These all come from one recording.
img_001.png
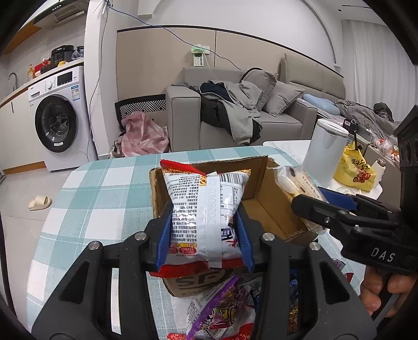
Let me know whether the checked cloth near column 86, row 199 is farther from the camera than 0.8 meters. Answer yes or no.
no
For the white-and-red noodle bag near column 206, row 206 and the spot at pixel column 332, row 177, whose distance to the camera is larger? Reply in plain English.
The spot at pixel column 332, row 177 is deeper.
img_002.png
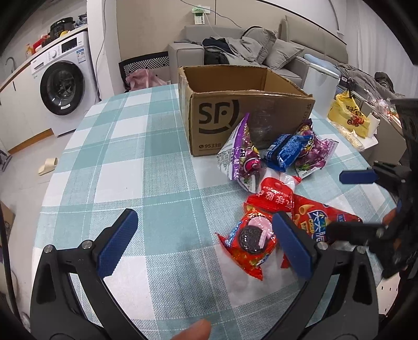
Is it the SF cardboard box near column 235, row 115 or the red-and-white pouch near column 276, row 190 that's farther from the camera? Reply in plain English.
It would be the SF cardboard box.
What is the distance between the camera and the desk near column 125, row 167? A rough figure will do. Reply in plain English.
About 0.3 meters.
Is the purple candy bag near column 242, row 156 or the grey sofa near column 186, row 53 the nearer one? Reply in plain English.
The purple candy bag is closer.
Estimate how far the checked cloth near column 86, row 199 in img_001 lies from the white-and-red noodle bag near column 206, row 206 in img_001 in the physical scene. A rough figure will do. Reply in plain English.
It comes to 0.5 meters.
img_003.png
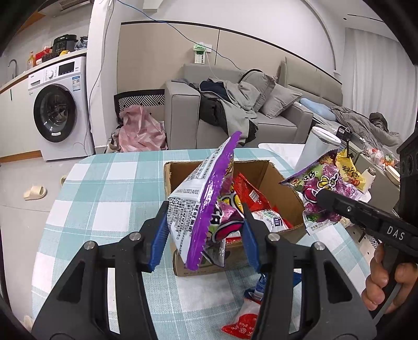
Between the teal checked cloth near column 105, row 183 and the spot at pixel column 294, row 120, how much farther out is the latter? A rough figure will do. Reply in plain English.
Depth difference is 1.4 meters.
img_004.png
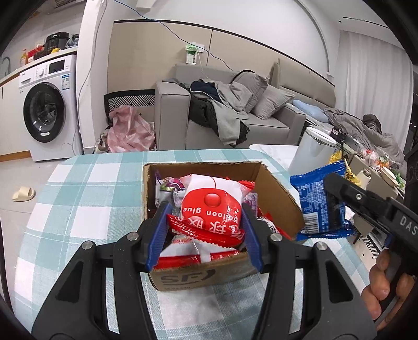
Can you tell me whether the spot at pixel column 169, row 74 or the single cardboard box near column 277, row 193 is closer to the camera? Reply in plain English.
Closer: the single cardboard box near column 277, row 193
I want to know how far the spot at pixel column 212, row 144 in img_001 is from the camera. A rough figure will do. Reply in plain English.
1.3 meters from the camera.
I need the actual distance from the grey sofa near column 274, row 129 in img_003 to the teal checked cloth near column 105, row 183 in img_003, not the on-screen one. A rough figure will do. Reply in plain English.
Straight line: 1.7 meters.
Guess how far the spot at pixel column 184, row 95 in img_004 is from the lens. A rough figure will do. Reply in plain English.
That's 1.2 meters.
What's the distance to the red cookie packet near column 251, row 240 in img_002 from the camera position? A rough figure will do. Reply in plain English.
0.2 meters or so.
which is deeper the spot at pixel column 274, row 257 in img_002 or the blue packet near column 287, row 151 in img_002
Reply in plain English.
The blue packet near column 287, row 151 in img_002, it's more distant.
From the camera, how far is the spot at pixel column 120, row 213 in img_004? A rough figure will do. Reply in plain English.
Its depth is about 0.3 meters.
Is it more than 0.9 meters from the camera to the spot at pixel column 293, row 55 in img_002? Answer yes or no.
yes
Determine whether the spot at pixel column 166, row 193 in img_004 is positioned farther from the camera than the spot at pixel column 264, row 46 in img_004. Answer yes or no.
no
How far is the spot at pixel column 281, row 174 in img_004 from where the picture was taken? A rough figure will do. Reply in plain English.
I'd say 0.6 meters.
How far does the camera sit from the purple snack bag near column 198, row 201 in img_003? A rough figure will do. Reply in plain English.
I'd estimate 0.1 meters.
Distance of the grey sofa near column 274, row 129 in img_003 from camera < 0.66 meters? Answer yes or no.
no
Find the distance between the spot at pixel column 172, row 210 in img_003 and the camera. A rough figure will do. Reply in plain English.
Roughly 0.1 meters.
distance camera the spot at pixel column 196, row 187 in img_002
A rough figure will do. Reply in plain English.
The spot at pixel column 196, row 187 in img_002 sits about 0.3 meters away.
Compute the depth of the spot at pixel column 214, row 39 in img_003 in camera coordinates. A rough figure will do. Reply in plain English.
It's roughly 1.6 meters from the lens.
